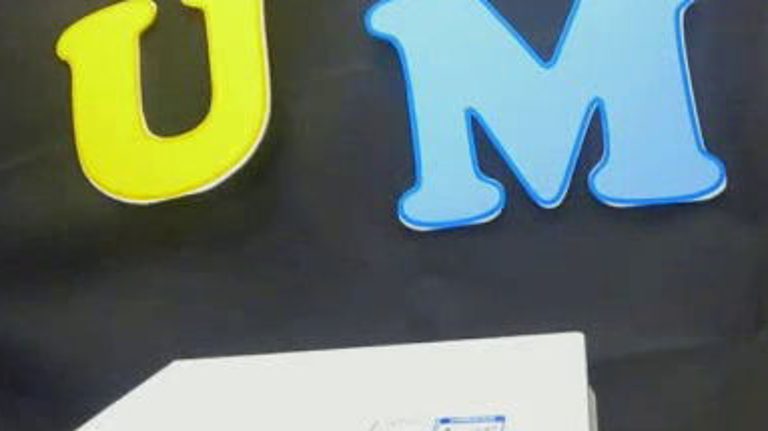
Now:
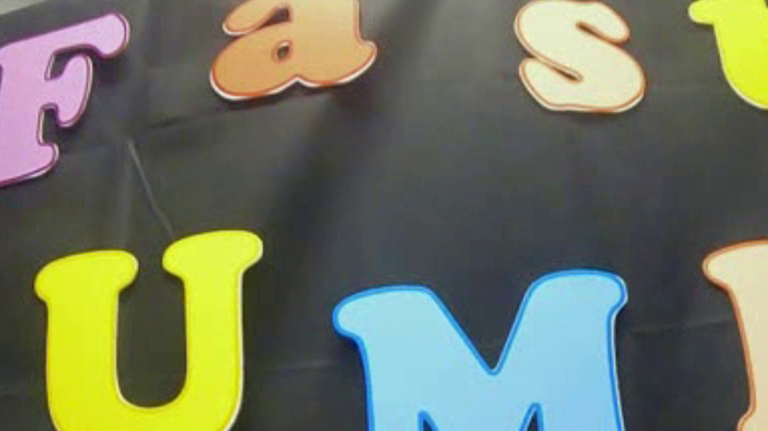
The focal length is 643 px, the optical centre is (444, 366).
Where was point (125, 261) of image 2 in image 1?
[143, 6]
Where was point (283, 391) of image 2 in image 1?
[316, 105]
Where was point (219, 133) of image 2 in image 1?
out of view
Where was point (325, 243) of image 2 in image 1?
out of view
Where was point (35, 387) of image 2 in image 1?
[63, 143]
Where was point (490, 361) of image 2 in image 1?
[543, 55]
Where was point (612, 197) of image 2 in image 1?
out of view
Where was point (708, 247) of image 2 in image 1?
out of view
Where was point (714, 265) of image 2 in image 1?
out of view
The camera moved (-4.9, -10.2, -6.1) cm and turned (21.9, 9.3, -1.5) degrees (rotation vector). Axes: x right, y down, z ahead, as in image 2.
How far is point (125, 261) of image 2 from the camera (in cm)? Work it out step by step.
Same point in image 1: (143, 6)
Lens distortion: too large to triangulate
Depth by eye ≈ 70.1 cm
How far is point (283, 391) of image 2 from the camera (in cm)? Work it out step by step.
Same point in image 1: (316, 105)
Lens distortion: too large to triangulate
Depth by eye ≈ 72.5 cm
